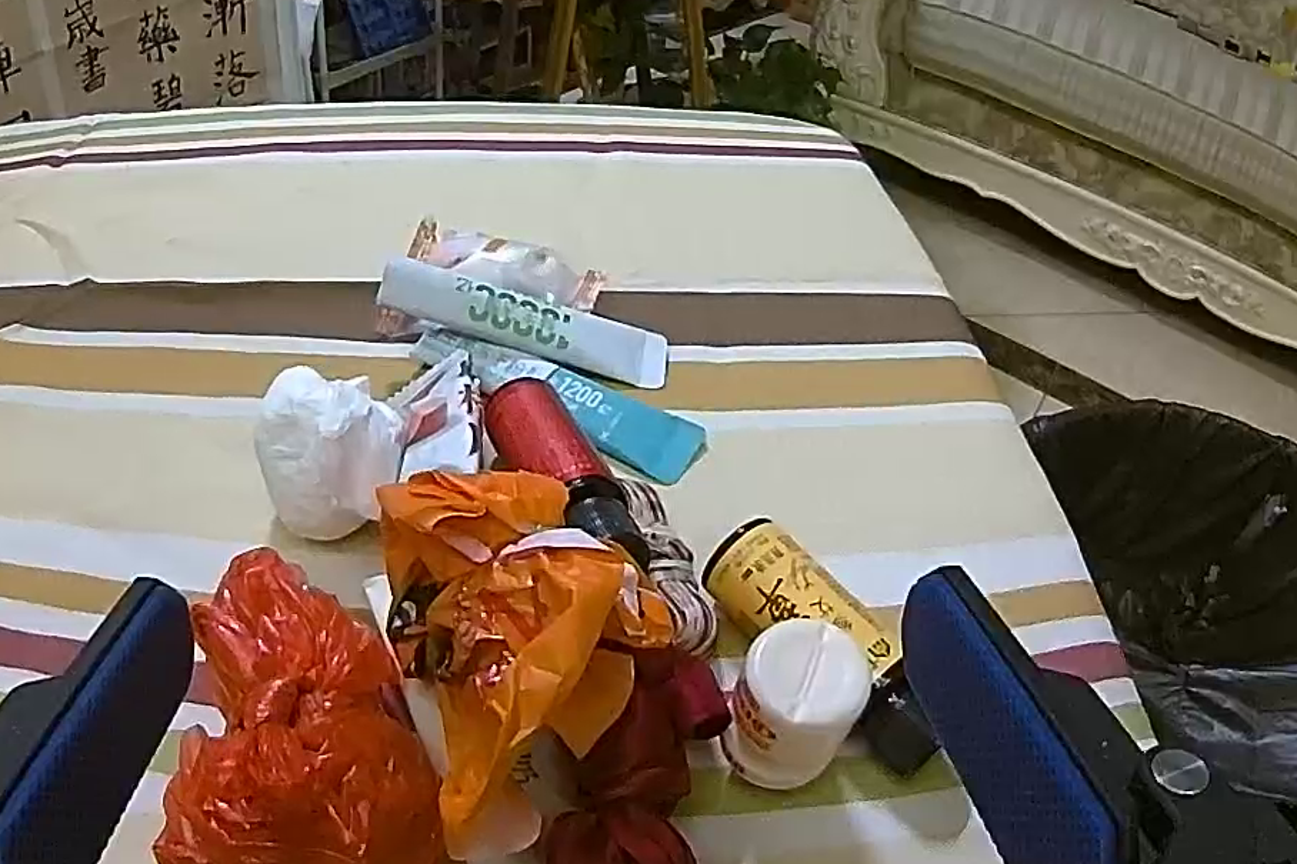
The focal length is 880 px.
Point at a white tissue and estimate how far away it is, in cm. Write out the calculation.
Location: (329, 439)
Opposite edges: (308, 537), (340, 382)
Size in pixels = √((340 - 308)² + (537 - 382)²) = 158 px
Real size ≈ 4.1 cm
Distance from the camera = focal length × real size / size in pixels = 880 × 4.1 / 158 = 22.8 cm
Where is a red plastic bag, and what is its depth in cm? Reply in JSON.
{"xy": [297, 819], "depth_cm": 12.6}
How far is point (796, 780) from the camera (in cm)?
15.7
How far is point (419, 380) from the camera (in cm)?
25.8
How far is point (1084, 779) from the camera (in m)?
0.065
